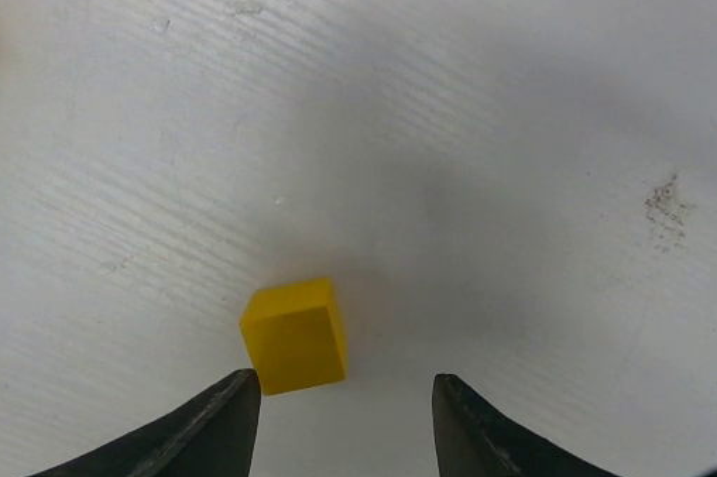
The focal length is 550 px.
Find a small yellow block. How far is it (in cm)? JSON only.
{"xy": [291, 325], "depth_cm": 15.2}
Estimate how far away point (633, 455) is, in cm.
20.3
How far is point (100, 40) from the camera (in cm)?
14.3
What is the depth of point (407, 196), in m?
0.162
